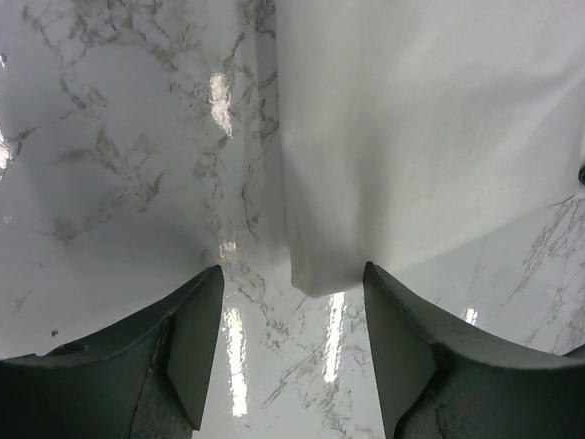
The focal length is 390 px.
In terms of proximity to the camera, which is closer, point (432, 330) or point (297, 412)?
point (432, 330)

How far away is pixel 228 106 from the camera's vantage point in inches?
5.15

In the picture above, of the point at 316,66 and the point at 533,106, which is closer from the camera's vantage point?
the point at 316,66

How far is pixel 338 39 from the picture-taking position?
0.135m

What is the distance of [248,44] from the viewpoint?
0.412ft

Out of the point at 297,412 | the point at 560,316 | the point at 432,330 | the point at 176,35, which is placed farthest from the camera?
the point at 560,316

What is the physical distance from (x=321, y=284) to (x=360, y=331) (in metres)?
0.059

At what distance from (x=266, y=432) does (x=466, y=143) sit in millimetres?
183

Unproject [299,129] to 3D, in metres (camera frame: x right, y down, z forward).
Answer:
(0.003, -0.033, 0.143)

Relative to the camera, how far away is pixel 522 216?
236 millimetres

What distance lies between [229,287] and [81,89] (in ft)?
0.291

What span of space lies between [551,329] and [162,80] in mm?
364

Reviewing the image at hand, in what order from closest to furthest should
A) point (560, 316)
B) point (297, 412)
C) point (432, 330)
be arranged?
point (432, 330) < point (297, 412) < point (560, 316)

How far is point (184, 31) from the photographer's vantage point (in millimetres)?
116

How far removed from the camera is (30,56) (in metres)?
0.102

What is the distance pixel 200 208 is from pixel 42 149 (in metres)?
0.051

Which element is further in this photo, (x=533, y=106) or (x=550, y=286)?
(x=550, y=286)

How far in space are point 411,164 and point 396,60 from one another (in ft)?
0.146

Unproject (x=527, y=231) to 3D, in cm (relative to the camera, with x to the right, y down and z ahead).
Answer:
(15.0, 0.8, 24.7)

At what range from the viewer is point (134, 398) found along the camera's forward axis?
2.67 inches

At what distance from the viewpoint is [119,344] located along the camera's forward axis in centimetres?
7.6

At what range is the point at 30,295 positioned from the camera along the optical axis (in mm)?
127

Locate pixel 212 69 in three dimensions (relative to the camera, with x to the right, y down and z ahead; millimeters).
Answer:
(-25, -47, 124)
